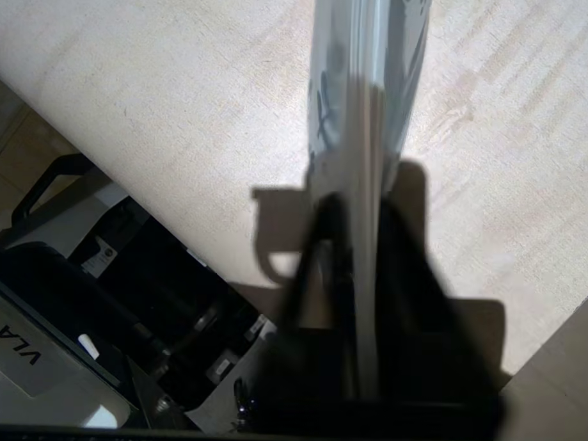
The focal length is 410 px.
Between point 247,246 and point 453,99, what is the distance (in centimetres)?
9.5

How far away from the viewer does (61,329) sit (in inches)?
11.72

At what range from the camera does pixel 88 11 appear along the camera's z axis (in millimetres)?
158

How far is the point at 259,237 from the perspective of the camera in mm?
159

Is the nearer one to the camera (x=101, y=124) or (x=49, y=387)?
(x=101, y=124)

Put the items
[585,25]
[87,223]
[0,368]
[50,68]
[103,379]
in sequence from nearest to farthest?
[585,25] < [50,68] < [0,368] < [103,379] < [87,223]

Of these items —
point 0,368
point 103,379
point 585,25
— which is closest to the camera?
point 585,25

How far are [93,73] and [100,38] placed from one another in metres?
0.01

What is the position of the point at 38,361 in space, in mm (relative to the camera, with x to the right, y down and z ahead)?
(-159, 88, 266)

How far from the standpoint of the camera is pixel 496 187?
0.15 m

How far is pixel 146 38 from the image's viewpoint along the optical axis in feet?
0.51

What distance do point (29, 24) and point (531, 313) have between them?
22.0cm

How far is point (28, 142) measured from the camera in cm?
101.9

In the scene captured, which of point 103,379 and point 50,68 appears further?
point 103,379

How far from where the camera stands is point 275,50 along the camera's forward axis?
6.00 inches

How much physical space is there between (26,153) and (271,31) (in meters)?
1.08

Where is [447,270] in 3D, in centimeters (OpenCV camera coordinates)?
(5.8, 1.9, 15.2)

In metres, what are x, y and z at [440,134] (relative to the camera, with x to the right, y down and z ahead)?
(0.054, -0.032, 0.149)

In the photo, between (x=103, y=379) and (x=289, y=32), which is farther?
(x=103, y=379)

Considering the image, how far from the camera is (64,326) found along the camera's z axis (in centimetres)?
30.2

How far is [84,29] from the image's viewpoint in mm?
159

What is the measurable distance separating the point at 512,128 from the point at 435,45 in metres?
0.04
